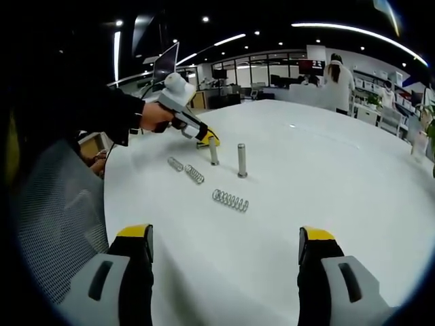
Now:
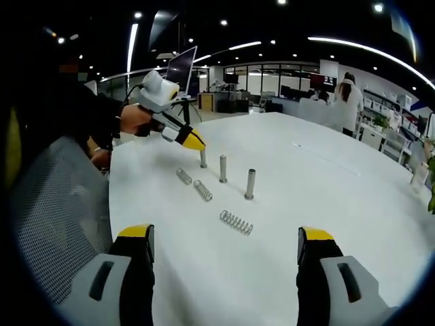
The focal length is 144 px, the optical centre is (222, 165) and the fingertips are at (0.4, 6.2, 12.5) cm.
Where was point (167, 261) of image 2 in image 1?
[166, 252]
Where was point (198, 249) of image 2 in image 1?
[191, 232]
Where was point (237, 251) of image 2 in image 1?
[233, 230]
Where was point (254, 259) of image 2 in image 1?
[252, 237]
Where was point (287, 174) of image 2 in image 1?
[282, 152]
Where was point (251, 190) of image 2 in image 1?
[243, 167]
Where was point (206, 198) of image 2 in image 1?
[198, 181]
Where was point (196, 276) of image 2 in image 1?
[192, 262]
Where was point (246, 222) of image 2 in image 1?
[240, 198]
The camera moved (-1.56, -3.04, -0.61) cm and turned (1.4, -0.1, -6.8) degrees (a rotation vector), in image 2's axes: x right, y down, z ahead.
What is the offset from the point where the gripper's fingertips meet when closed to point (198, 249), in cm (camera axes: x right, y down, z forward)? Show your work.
Match in image 1: (191, 232)
Lens distortion: too large to triangulate
Depth by eye ≈ 16.8 cm
Right of the camera ≈ -3.3 cm
Down from the camera ≈ 11.2 cm
From the fingertips = (right, down, depth) - fingertips = (-3.3, 11.2, 16.8) - (0.4, 6.2, 12.5) = (-3.7, 5.0, 4.3) cm
Between the fingers? no
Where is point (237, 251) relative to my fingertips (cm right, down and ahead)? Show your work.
Match in image 1: (233, 230)
Lens distortion: too large to triangulate
Depth by eye ≈ 16.5 cm
Right of the camera ≈ 2.0 cm
Down from the camera ≈ 11.3 cm
From the fingertips = (right, down, depth) - fingertips = (2.0, 11.3, 16.5) - (0.4, 6.2, 12.5) = (1.6, 5.1, 4.0) cm
Between the fingers? no
